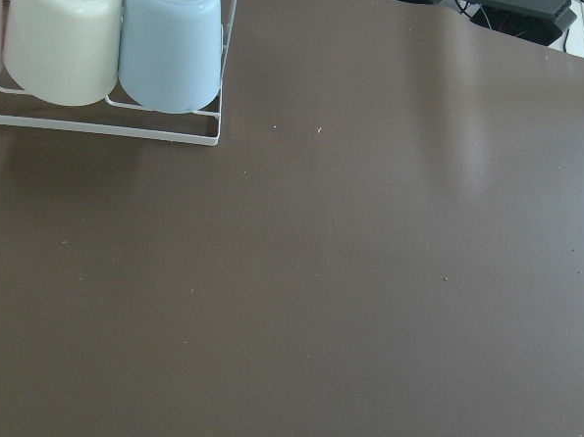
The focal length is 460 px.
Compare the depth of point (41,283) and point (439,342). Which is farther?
point (439,342)

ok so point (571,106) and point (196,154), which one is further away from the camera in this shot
point (571,106)

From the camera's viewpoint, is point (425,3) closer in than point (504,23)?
yes

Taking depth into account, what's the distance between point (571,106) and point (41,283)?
63.1 centimeters

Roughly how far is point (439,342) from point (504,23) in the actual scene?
49.1 centimeters

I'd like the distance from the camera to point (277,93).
46.9 centimeters

